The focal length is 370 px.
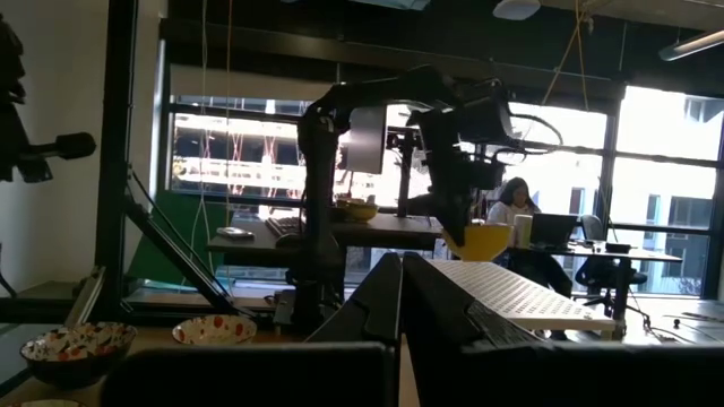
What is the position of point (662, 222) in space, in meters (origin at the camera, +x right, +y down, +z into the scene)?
(3.013, 0.185, 3.738)

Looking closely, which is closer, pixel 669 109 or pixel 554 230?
pixel 554 230

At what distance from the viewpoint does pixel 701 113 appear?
3616 millimetres

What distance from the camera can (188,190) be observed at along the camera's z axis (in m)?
3.31

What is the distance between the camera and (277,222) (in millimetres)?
1578

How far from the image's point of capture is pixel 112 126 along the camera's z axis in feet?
2.06

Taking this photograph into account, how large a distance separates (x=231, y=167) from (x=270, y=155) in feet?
1.23

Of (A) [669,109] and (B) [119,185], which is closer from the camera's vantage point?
(B) [119,185]

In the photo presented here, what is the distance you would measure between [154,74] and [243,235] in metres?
2.44

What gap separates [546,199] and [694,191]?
64.16 inches

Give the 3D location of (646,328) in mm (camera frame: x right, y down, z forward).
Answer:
(2321, 1042, 3043)

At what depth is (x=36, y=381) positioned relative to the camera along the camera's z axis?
0.47 meters

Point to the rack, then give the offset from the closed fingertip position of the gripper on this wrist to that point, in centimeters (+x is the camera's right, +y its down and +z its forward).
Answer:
(510, 291), offset (19.8, 11.0, 43.0)

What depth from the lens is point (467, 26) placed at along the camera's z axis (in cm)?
324.8

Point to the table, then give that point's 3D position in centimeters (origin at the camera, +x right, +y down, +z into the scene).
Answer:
(651, 256), at (192.6, 35.5, 248.6)

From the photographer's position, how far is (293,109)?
10.807ft

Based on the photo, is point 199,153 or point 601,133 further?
point 601,133

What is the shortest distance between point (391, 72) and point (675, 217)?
128.98 inches

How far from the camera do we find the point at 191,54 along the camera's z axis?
3128 mm
